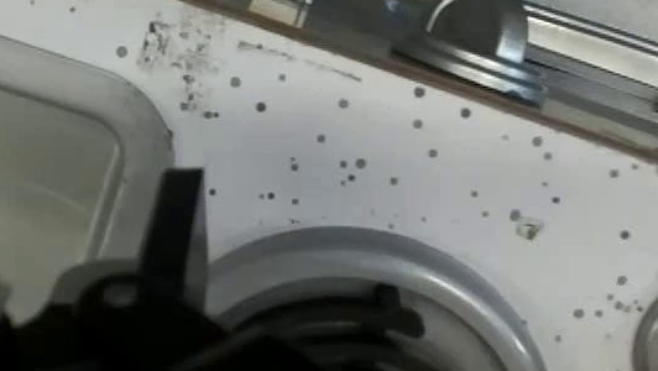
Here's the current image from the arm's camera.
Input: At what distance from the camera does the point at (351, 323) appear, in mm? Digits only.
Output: 262
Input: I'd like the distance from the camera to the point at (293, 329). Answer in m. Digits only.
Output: 0.263
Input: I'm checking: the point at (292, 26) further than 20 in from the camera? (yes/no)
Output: No
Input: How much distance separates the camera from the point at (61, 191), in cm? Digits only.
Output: 33.7
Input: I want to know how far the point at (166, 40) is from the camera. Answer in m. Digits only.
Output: 0.254
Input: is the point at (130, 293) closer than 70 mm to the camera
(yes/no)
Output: No
